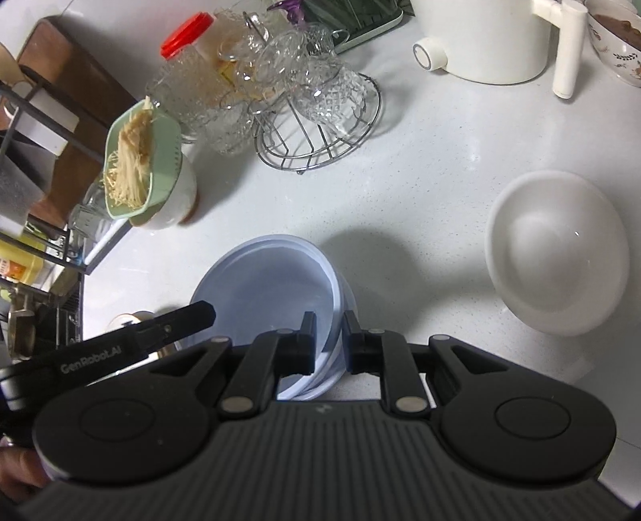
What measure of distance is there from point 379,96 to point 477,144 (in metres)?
0.129

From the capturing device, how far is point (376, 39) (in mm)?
362

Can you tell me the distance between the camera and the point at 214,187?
14.98 inches

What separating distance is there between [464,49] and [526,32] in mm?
73

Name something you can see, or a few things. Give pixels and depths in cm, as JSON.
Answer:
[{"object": "white bowl", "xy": [557, 257], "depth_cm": 18.4}]

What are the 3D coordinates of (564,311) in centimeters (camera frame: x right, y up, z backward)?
(18.2, -4.9, -16.6)

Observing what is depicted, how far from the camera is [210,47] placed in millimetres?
301

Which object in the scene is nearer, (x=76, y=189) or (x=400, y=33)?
(x=400, y=33)

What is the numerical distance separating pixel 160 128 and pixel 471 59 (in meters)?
0.344

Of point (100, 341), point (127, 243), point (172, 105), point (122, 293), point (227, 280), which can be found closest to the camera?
point (100, 341)

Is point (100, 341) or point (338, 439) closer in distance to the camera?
point (338, 439)

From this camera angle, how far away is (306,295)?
0.201 m

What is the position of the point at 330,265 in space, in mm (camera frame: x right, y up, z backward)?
(3, -10, -159)

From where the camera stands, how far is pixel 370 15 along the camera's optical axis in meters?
0.332

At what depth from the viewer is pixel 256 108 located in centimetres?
35.3

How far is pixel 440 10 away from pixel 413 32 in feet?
0.543

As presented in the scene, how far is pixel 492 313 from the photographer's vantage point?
198 mm

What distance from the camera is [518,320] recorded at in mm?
187
